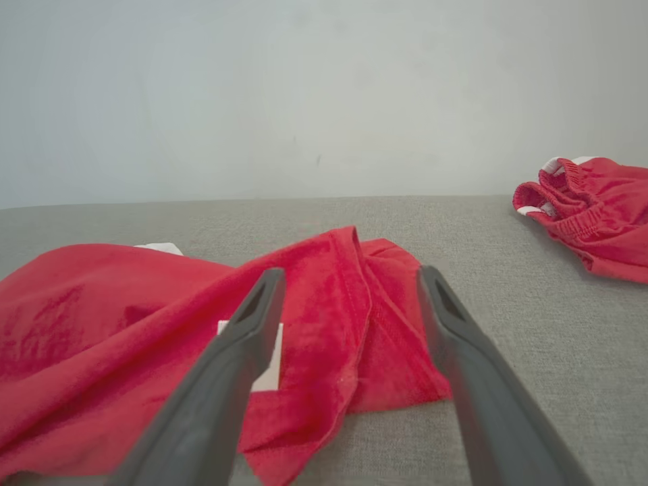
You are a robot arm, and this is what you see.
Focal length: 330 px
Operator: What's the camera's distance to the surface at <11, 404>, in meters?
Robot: Around 0.157 m
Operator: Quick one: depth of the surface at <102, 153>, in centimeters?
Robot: Around 64.3 cm
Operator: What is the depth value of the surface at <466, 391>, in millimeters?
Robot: Around 67 mm
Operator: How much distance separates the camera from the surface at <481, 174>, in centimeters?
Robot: Around 49.8 cm
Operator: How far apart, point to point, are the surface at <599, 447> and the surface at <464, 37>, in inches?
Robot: Around 18.4 in
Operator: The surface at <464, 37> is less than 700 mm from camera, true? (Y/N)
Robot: Y
